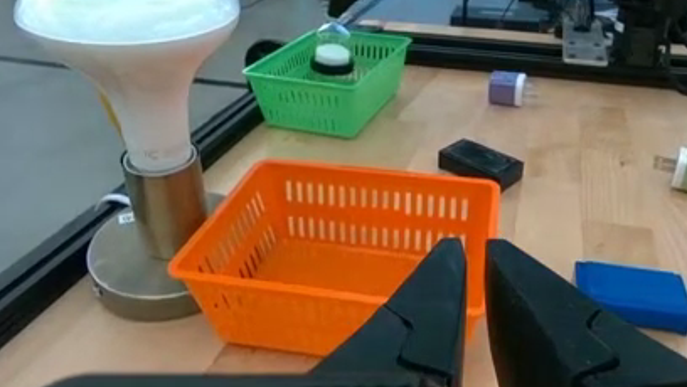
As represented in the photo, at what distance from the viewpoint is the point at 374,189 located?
0.338m

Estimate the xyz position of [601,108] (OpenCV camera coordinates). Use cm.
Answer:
(26.5, -8.7, 52.6)

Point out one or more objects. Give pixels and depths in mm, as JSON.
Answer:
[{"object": "orange tray", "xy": [334, 249], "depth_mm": 358}]

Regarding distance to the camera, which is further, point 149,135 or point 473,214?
point 473,214

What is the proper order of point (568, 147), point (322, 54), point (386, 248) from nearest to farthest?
point (386, 248)
point (568, 147)
point (322, 54)

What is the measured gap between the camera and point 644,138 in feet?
1.528

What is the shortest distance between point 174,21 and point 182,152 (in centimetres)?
8.4

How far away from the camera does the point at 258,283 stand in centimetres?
26.1

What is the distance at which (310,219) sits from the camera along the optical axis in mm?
358

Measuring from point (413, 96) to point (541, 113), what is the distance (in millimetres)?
134

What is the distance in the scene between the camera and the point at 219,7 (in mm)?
260

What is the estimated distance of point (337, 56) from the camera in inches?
21.85

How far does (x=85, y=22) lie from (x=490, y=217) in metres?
0.211

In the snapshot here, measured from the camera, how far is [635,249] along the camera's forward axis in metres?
0.340

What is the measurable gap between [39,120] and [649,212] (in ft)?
8.529

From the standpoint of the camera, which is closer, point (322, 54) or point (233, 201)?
point (233, 201)

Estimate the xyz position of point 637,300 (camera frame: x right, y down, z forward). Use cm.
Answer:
(16.0, 5.9, 28.2)

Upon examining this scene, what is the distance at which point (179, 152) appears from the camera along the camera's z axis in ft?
0.996
